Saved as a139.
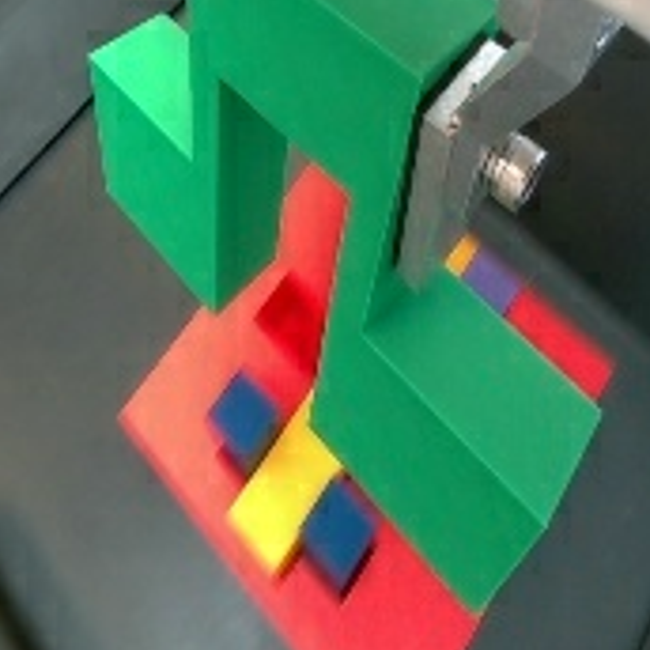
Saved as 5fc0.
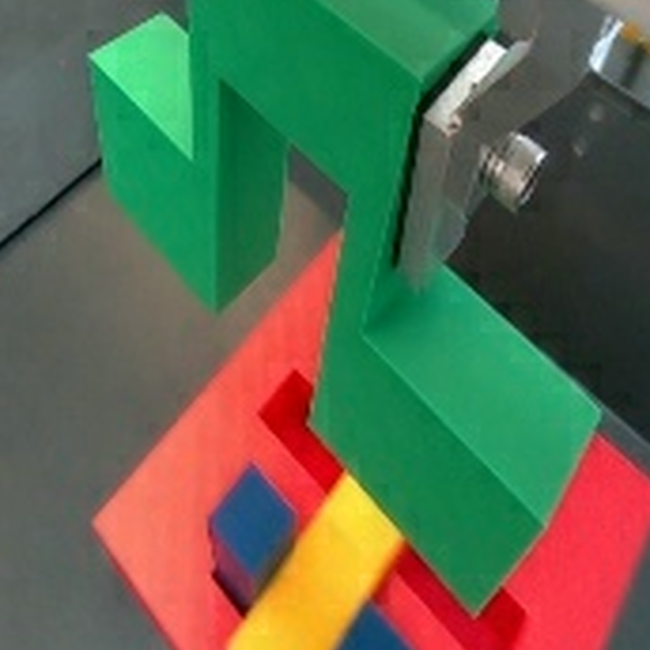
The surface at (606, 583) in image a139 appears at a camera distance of four hundred ten millimetres.
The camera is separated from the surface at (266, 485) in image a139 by three hundred forty-seven millimetres.
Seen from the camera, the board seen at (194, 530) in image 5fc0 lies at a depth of three hundred twenty-five millimetres.
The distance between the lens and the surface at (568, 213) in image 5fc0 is four hundred one millimetres.
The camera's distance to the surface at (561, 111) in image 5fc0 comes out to three hundred seventy-five millimetres.
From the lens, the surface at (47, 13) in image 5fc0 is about four hundred sixty-nine millimetres away.
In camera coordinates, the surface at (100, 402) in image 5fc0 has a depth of four hundred nine millimetres.
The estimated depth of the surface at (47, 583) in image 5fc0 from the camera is three hundred fifty-eight millimetres.
